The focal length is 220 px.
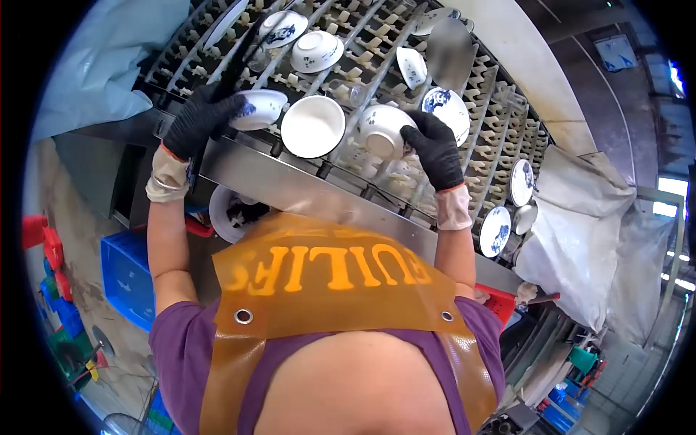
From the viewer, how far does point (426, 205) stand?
1.771ft

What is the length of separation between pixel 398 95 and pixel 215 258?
479 millimetres

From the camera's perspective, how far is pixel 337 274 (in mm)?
207

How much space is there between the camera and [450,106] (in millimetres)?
460

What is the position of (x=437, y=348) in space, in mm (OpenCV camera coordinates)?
(61, 110, 154)

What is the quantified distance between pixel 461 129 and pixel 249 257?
519mm

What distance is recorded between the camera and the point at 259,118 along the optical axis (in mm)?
269

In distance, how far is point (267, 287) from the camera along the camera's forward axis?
18.3 centimetres

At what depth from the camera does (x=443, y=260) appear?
0.369m

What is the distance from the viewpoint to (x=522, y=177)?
587 millimetres

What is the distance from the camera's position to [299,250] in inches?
8.80

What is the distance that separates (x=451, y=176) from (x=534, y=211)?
51.0 cm

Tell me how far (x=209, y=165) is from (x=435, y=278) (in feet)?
1.472

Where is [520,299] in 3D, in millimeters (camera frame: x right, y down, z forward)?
(654, 350, 716)

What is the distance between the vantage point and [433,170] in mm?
310

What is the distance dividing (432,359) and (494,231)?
0.566 meters

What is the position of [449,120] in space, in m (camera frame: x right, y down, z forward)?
(0.203, -0.227, 0.469)
